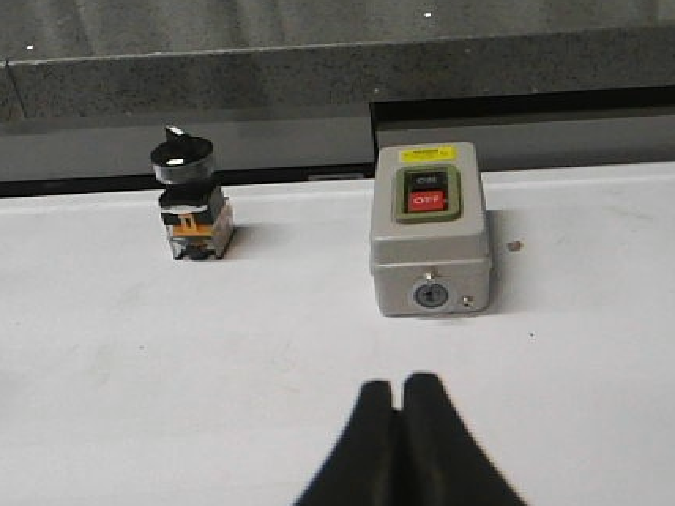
Estimate the camera's range to the spot at [63, 156]. Answer in cm. Return JSON. -> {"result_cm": 54.5}
Depth check: which is nearer the camera, the spot at [607, 234] or the spot at [502, 357]? Return JSON. -> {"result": "spot at [502, 357]"}
Estimate how far from the lens the spot at [667, 314] is. Answer in cm. Return JSON. -> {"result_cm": 37.2}
So how far away from us is the spot at [145, 65] in this picture? Answer in cm. Return JSON. -> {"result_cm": 48.7}
the depth at the spot at [171, 40]? Answer in cm. Return JSON. -> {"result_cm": 50.6}
Does the spot at [623, 89] fall at a range of less than 32 cm from the camera? Return JSON. -> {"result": false}
